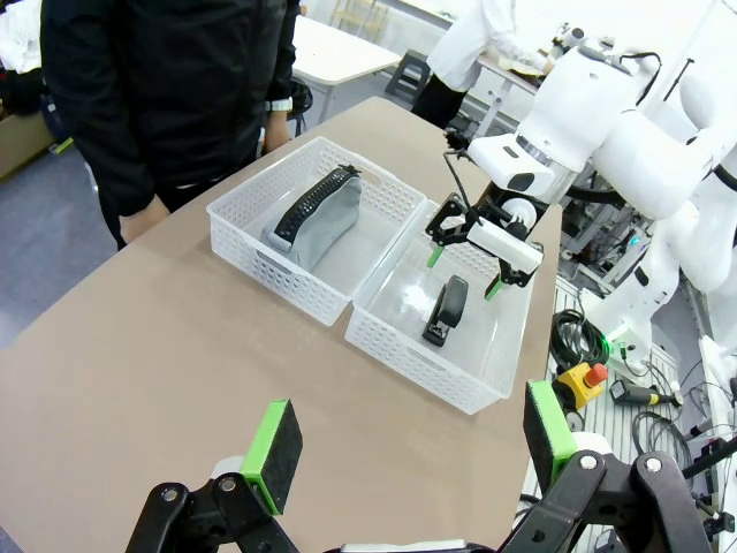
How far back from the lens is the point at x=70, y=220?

1.50 metres

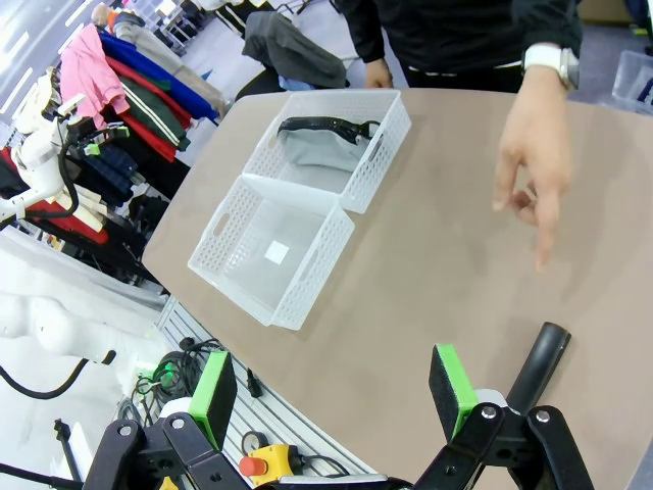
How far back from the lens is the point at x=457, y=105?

0.58 metres

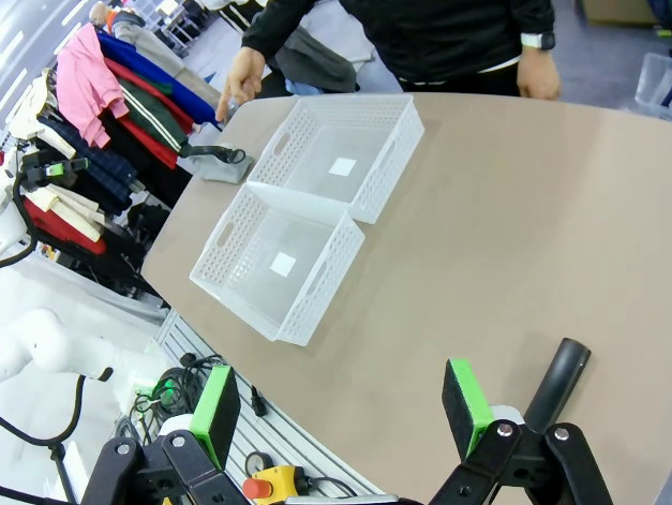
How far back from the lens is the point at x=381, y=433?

0.44 metres

